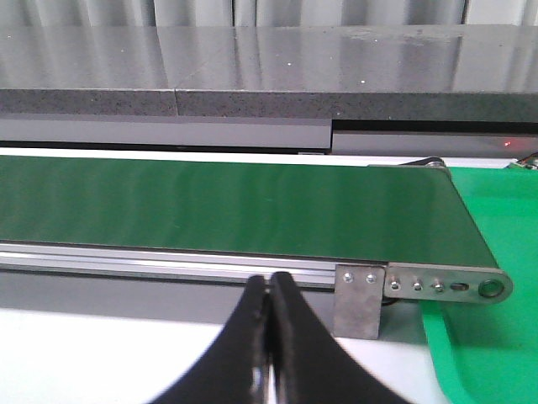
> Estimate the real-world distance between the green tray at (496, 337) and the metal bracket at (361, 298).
roughly 108 mm
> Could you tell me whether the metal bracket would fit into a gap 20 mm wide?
nope
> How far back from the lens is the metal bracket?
roughly 296 mm
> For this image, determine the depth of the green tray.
roughly 308 mm
